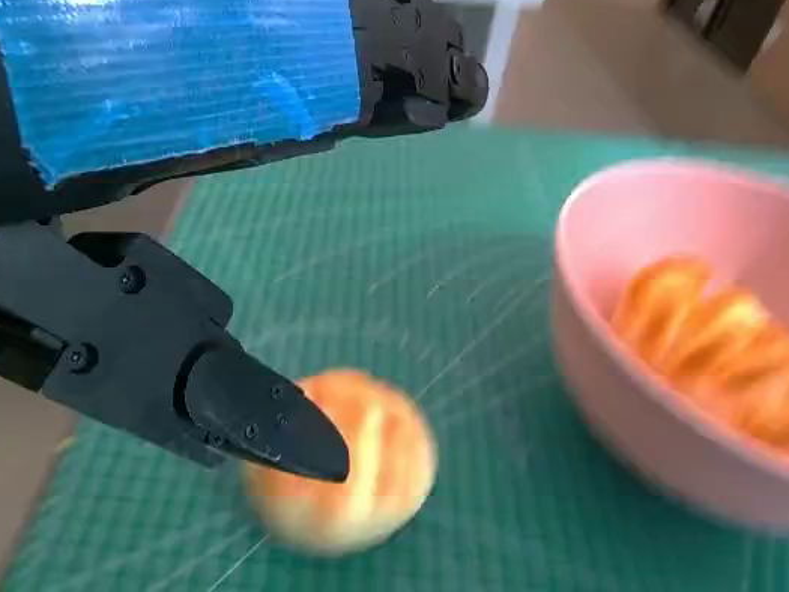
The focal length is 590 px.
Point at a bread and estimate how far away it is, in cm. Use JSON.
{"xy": [322, 517], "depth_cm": 21.7}
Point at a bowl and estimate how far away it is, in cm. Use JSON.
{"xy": [773, 238], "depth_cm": 32.9}
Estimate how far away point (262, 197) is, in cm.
42.3
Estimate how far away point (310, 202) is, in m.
0.423
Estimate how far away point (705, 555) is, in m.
0.255
